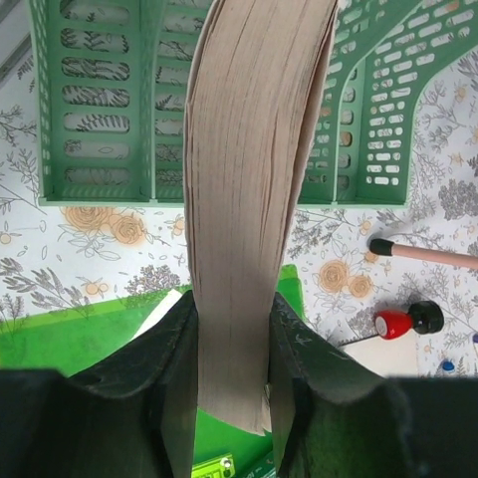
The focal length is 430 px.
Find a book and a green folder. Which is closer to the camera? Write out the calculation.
Book: at (260, 65), depth ≈ 9.6 cm
Green folder: at (66, 339), depth ≈ 41.4 cm
Compare the depths: 9.6 < 41.4
Answer: book
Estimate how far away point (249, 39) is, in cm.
9.4
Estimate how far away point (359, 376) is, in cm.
7.4
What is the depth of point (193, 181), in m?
0.106
